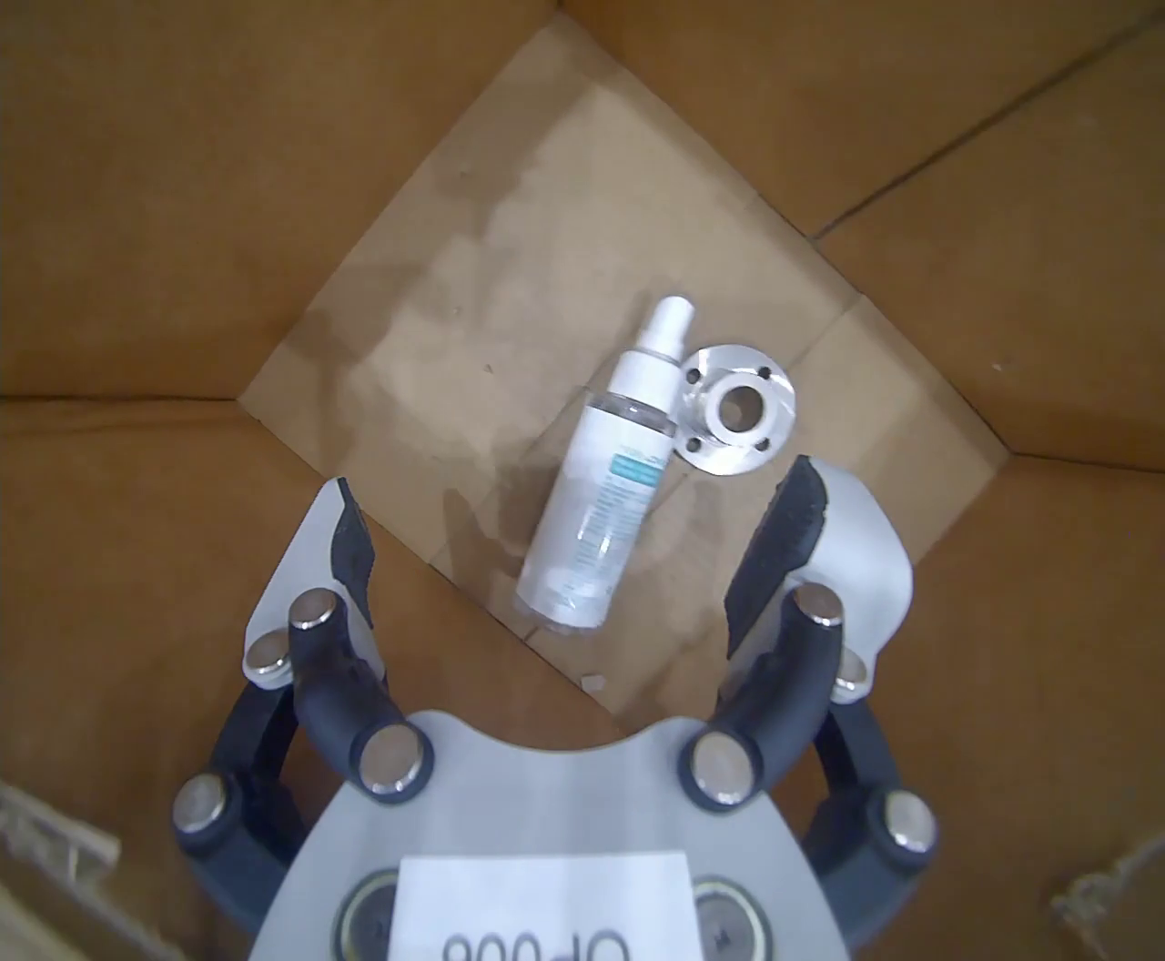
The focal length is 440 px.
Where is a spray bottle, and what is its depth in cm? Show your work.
Pixel: (621, 445)
Endpoints: (570, 445), (659, 479)
Span in pixels = √((659 − 570)² + (479 − 445)²) = 95 px
Real span ≈ 3.7 cm
Distance from the camera = focal length × real span / span in pixels = 440 × 3.7 / 95 = 17.1 cm
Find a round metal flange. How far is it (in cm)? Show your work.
Pixel: (738, 401)
Endpoints: (732, 474), (738, 345)
Span in pixels = √((738 − 732)² + (474 − 345)²) = 129 px
Real span ≈ 5.6 cm
Distance from the camera = focal length × real span / span in pixels = 440 × 5.6 / 129 = 19.1 cm
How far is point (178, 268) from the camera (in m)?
0.12
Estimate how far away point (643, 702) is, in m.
0.21
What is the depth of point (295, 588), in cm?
8.8
